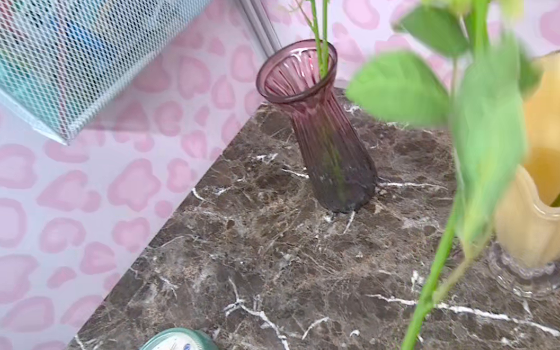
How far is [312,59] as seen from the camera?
1.465ft

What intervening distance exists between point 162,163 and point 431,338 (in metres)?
0.556

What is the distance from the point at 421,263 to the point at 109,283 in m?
0.557

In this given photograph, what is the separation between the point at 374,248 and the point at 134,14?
426mm

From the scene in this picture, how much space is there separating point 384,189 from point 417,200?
2.20 inches

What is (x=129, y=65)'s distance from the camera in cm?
54.7

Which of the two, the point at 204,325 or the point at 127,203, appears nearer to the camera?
the point at 204,325

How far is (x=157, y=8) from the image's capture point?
0.553m

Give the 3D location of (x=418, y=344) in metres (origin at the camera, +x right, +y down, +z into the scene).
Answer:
(0.163, 0.187, 0.380)

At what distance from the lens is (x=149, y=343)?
50.2 cm

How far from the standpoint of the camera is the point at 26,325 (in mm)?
633

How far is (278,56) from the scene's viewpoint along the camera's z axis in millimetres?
449

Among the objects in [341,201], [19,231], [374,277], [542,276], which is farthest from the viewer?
[19,231]

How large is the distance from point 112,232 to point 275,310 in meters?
0.349

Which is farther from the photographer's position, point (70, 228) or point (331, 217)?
point (70, 228)

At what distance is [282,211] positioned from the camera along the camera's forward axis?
0.595 meters

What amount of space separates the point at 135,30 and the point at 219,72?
24.2 centimetres

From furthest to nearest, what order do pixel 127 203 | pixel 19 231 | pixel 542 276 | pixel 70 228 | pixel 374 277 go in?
pixel 127 203 > pixel 70 228 > pixel 19 231 > pixel 374 277 > pixel 542 276

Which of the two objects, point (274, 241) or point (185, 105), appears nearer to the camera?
point (274, 241)

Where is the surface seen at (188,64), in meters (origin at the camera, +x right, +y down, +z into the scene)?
(-0.154, -0.182, 0.723)

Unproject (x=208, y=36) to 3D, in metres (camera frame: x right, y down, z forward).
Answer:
(-0.121, -0.236, 0.738)

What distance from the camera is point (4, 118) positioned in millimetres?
569

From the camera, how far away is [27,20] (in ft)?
1.526
